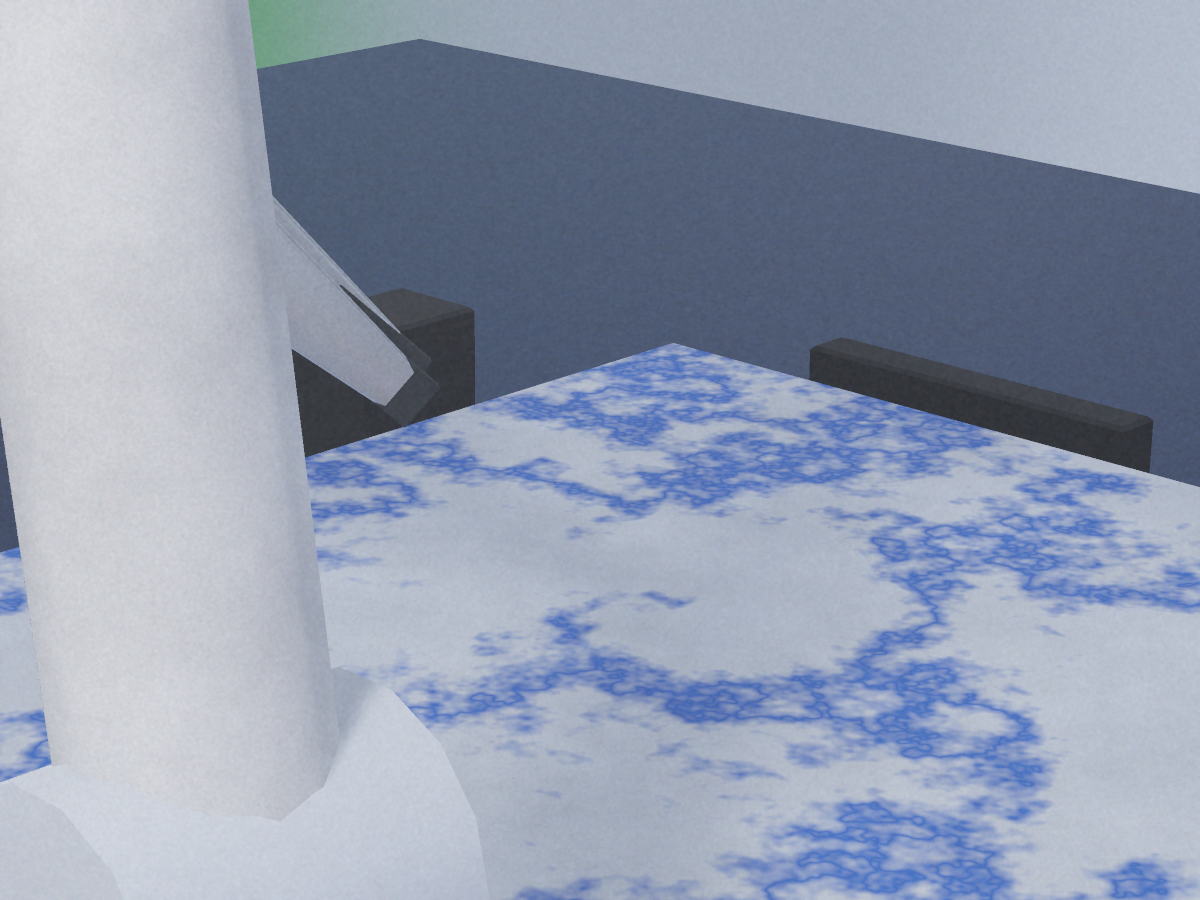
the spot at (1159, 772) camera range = 1049 mm
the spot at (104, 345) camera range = 603 mm
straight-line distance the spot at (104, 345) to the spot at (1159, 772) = 558 mm
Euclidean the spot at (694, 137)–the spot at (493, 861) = 4874 mm
